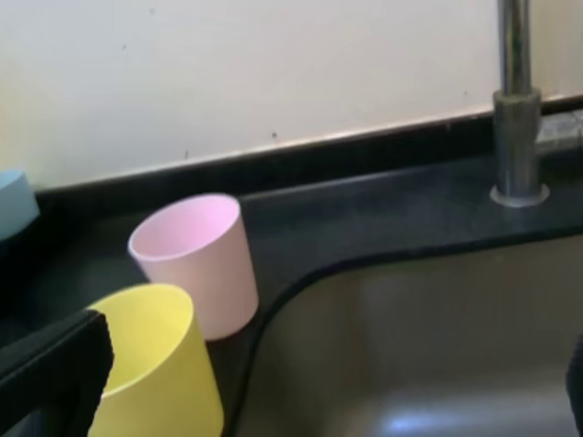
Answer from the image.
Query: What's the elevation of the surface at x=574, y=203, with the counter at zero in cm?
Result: 0.0 centimetres
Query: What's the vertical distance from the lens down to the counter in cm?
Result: 23.0 centimetres
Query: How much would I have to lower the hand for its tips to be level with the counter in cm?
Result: 15.6 centimetres
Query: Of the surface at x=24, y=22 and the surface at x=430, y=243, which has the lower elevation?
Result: The surface at x=430, y=243
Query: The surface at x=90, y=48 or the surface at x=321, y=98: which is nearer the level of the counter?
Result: The surface at x=321, y=98
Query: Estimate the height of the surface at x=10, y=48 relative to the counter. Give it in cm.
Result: 19.7 centimetres
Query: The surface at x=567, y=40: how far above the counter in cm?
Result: 10.1 centimetres
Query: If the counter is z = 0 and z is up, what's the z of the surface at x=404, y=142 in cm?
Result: 3.0 centimetres
